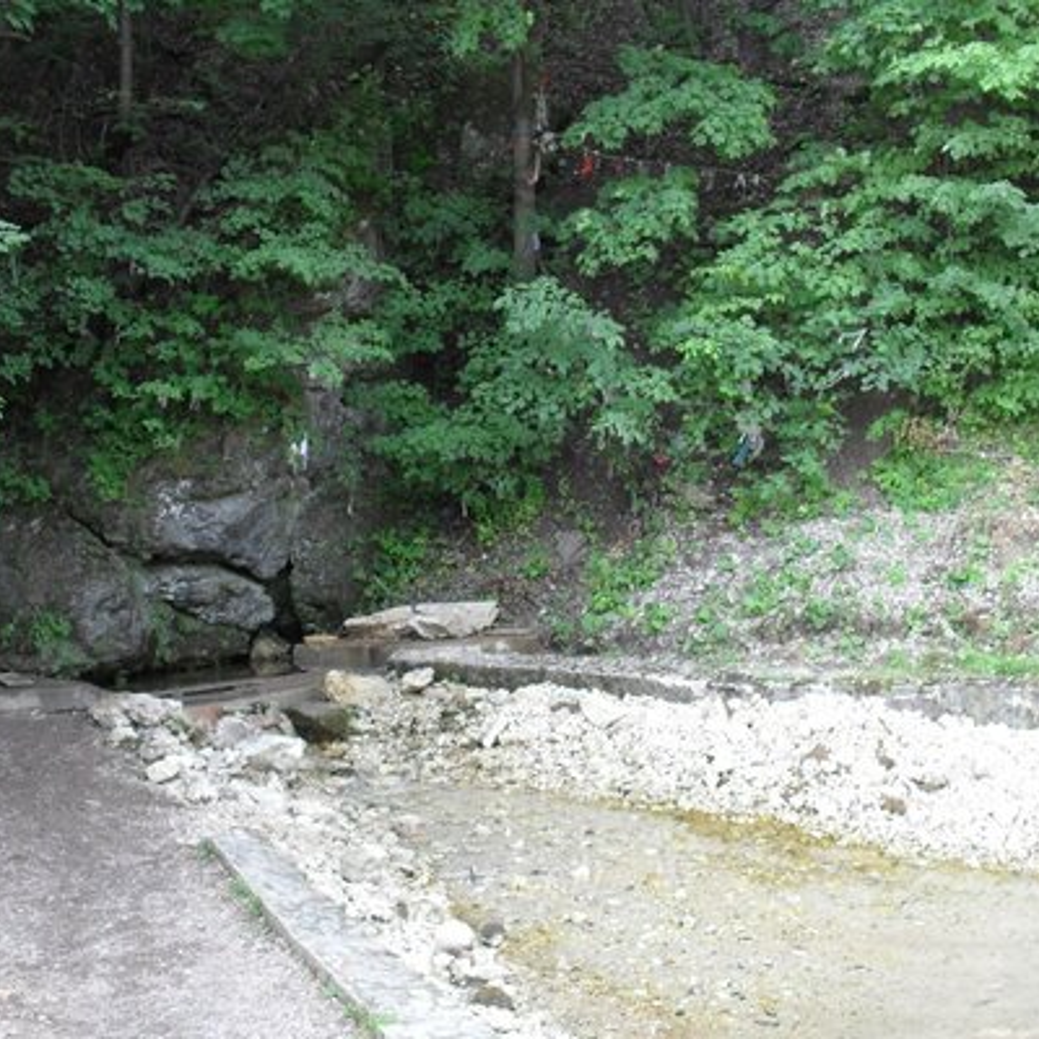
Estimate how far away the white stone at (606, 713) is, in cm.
975.8
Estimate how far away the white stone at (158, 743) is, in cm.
863.3
